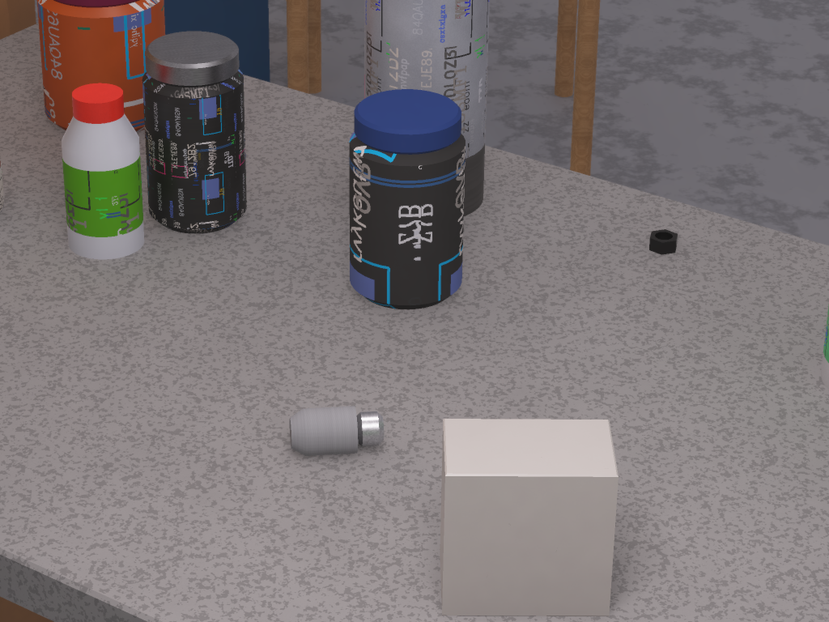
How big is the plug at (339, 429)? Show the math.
Real size ≈ 4.8 cm
Edges: (289, 432), (383, 428)
Size in the image = √((383 - 289)² + (432 - 428)²) = 94 px
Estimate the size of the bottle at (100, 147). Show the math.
Real size ≈ 10.5 cm
Edges: (97, 83), (106, 258)
Size in the image = √((106 - 97)² + (258 - 83)²) = 175 px
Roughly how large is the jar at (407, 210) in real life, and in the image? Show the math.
Real size ≈ 12.6 cm
Edges: (407, 89), (407, 308)
Size in the image = 308 - 89 = 219 px
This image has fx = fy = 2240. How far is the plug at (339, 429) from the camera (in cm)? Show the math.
Distance from the camera = focal length × real size / size in the image = 2240 × 4.8 / 94 = 114.4 cm
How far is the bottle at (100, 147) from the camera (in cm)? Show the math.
Distance from the camera = focal length × real size / size in the image = 2240 × 10.5 / 175 = 134.4 cm
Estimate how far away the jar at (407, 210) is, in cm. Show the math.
Distance from the camera = focal length × real size / size in the image = 2240 × 12.6 / 219 = 128.9 cm
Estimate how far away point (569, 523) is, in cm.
101.5
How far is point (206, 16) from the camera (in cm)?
320.7
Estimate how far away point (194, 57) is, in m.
1.330
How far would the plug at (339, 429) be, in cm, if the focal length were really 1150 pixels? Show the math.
Distance from the camera = focal length × real size / size in the image = 1150 × 4.8 / 94 = 58.7 cm
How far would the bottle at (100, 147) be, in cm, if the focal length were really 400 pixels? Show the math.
Distance from the camera = focal length × real size / size in the image = 400 × 10.5 / 175 = 24.0 cm
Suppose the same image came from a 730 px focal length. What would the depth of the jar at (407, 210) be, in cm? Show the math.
Distance from the camera = focal length × real size / size in the image = 730 × 12.6 / 219 = 42.0 cm
